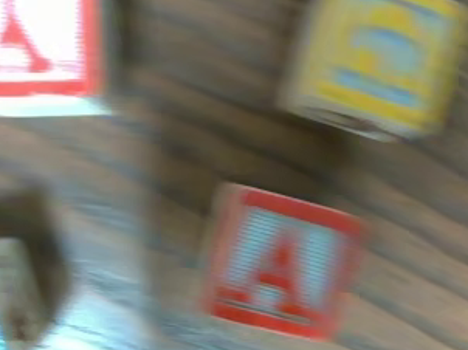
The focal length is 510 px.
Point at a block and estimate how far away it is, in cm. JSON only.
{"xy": [282, 239], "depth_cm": 11.2}
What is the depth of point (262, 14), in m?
0.137
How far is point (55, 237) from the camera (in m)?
0.134
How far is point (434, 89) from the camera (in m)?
0.114
